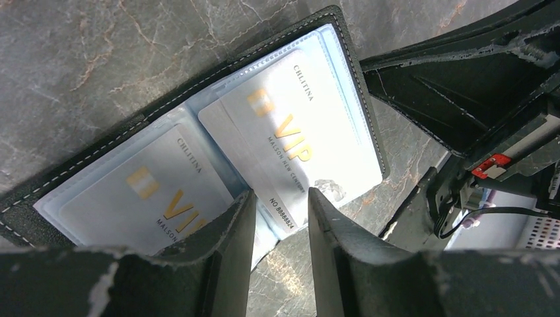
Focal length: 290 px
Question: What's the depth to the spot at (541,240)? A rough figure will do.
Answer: approx. 0.54 metres

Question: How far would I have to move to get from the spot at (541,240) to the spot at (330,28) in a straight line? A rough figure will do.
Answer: approx. 0.66 metres

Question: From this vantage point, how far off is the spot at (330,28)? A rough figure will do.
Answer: approx. 0.13 metres

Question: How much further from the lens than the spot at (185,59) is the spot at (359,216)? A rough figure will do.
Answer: approx. 0.10 metres

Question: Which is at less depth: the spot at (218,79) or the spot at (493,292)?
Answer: the spot at (493,292)

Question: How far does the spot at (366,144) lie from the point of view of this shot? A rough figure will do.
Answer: approx. 0.16 metres

